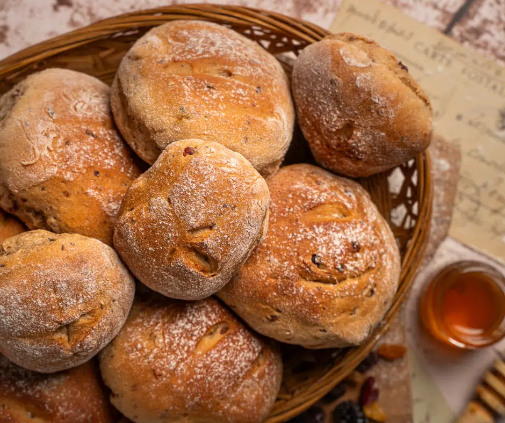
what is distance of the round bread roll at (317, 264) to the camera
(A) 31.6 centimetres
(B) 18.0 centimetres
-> (A) 31.6 centimetres
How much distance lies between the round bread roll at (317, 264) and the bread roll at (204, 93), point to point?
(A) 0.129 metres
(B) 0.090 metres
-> (B) 0.090 metres
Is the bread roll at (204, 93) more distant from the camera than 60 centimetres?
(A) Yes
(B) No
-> (B) No
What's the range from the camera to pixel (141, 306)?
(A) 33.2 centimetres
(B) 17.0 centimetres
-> (A) 33.2 centimetres
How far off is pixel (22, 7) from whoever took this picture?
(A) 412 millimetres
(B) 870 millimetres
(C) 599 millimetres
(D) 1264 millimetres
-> (A) 412 millimetres
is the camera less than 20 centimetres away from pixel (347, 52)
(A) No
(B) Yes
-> (A) No
